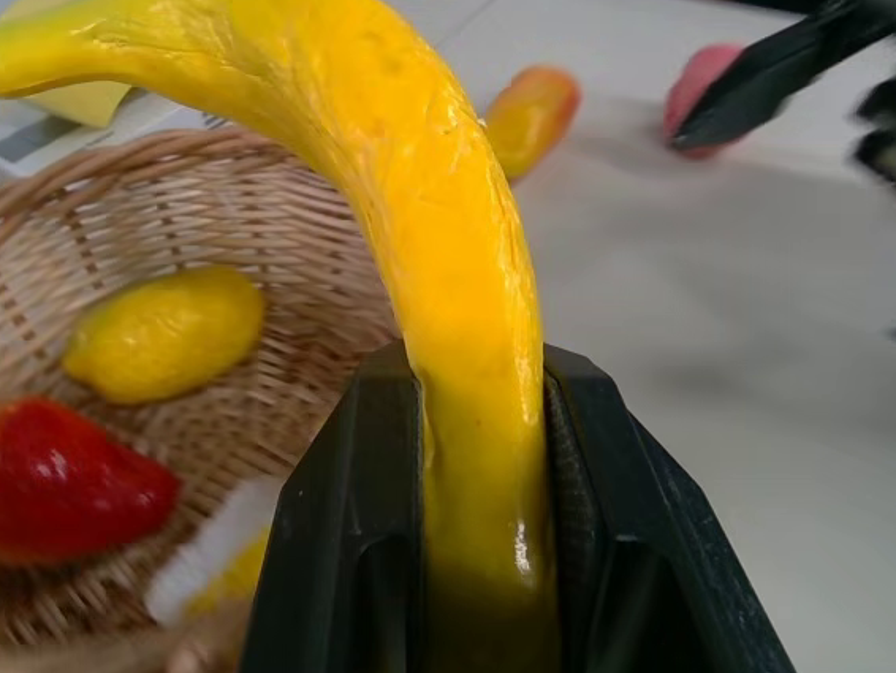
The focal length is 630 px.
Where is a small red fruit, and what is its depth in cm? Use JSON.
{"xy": [37, 480], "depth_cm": 19.6}
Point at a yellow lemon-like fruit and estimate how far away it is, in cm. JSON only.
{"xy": [165, 331], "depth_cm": 24.2}
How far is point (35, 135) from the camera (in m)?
0.348
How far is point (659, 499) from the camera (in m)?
0.062
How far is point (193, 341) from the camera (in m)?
0.246
